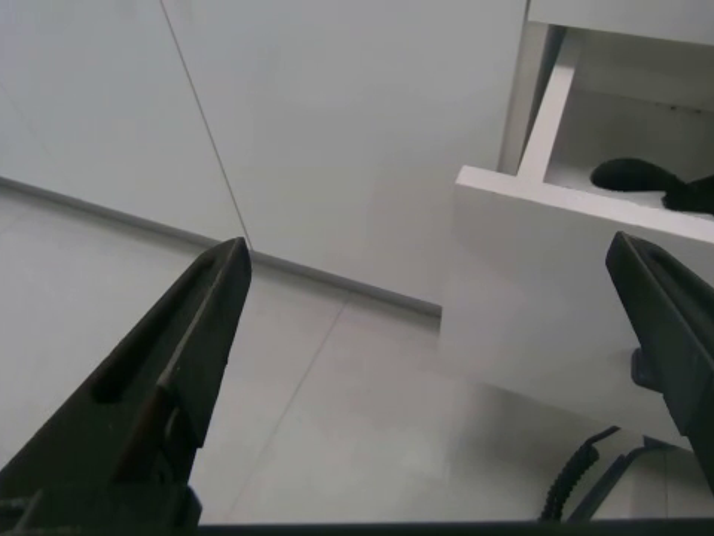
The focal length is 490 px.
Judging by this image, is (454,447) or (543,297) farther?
(454,447)

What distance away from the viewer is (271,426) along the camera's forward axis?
0.738 m

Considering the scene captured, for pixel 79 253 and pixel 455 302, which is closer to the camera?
pixel 455 302

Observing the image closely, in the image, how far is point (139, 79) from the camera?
62.9cm

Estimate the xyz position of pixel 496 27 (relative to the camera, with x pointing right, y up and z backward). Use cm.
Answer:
(12.1, 20.9, -41.6)

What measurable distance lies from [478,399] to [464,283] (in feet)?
1.535

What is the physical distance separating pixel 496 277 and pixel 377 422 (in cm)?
48.4

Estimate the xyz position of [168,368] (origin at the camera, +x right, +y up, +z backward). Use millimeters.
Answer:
(-33, -17, -87)

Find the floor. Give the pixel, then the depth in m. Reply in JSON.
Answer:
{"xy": [55, 255], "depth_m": 0.977}

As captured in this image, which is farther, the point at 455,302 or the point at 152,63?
the point at 152,63

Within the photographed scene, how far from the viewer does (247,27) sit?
1.684 ft

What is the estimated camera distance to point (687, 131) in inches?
22.37

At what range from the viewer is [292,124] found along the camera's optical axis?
58.8cm

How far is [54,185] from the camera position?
2.955ft

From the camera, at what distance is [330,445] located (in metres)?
0.713

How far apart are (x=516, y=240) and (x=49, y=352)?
847mm

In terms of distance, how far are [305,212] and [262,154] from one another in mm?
100

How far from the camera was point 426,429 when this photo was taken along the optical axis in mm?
712
